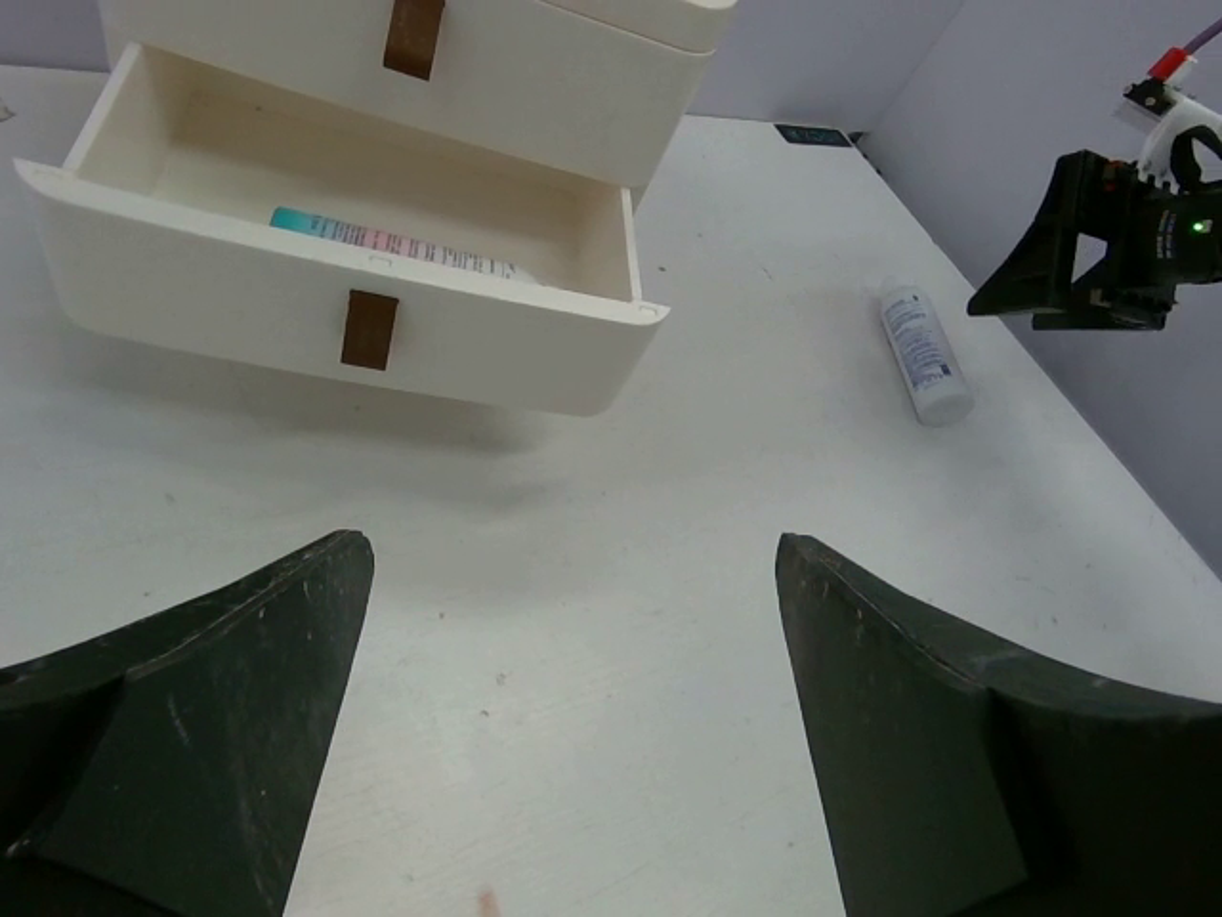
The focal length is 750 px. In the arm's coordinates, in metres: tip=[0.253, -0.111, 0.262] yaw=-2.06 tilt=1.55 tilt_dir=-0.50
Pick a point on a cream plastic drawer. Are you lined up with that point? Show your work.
Cream plastic drawer: pixel (167, 256)
Going straight down, the gripper lands at: (391, 823)
Error right in the picture ~ -0.138 m
Error up in the picture ~ 0.168 m
Picture right, in the arm's axes = (cos(yaw), sin(yaw)) = (cos(-2.06), sin(-2.06)) = (-0.470, -0.883)
Picture up, in the arm's axes = (-sin(yaw), cos(yaw)) = (0.883, -0.470)
Move = error right * picture right + error up * picture up = -0.138 * (-0.470, -0.883) + 0.168 * (0.883, -0.470) = (0.213, 0.043) m
Goal = tip + move = (0.253, -0.111) + (0.213, 0.043) = (0.466, -0.068) m
Distance to move = sqrt(0.213**2 + 0.043**2) = 0.217 m
Lined up (within 0.02 m)? 0.217 >= 0.02, so no
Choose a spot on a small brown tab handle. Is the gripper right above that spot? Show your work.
Small brown tab handle: pixel (371, 314)
Going straight down, the gripper lands at: (391, 823)
Error right in the picture ~ -0.057 m
Error up in the picture ~ 0.169 m
Picture right, in the arm's axes = (cos(yaw), sin(yaw)) = (cos(-2.06), sin(-2.06)) = (-0.470, -0.883)
Picture up, in the arm's axes = (-sin(yaw), cos(yaw)) = (0.883, -0.470)
Move = error right * picture right + error up * picture up = -0.057 * (-0.470, -0.883) + 0.169 * (0.883, -0.470) = (0.176, -0.029) m
Goal = tip + move = (0.253, -0.111) + (0.176, -0.029) = (0.429, -0.140) m
Distance to move = sqrt(0.176**2 + (-0.029)**2) = 0.178 m
Lined up (within 0.02 m)? 0.178 >= 0.02, so no
